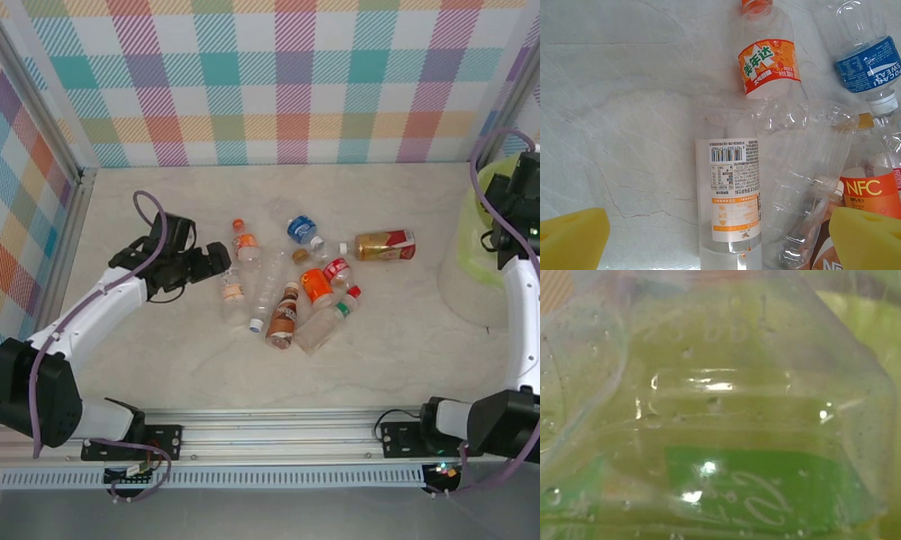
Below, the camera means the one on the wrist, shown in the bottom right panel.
nearer item, the point at <594, 273> vs the point at <900, 304> - The point at <900, 304>.
camera distance the point at <570, 272> minus the point at <892, 271> - 11.3 in.
the point at <867, 299> camera depth - 8.2 in.
the point at <821, 286> z-depth - 8.2 in.
sensor-to-point at <899, 293> distance - 7.9 in.
the point at <899, 293>–the point at <821, 286> distance - 1.5 in.
